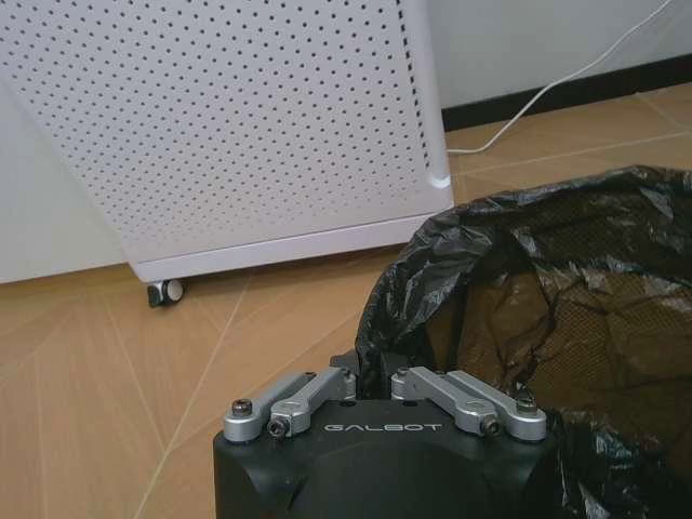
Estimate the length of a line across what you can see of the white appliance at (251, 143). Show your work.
Physical span ~ 54.8 cm
Edges: (52, 143), (443, 143)
Apparent span = 443 - 52 = 391 px
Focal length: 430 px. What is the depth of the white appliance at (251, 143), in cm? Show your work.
Depth = focal length * physical span / apparent span = 430 * 54.8 / 391 = 60.3 cm
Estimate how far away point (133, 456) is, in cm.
54.7
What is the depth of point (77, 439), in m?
0.597
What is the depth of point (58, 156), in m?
0.614
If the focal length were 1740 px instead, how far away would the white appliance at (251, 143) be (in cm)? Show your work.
Depth = focal length * physical span / apparent span = 1740 * 54.8 / 391 = 243.9 cm
